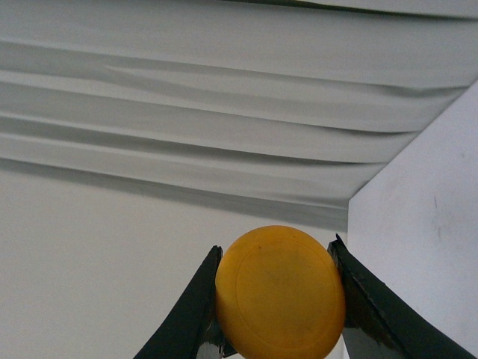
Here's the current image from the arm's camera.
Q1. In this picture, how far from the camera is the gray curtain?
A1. 477 mm

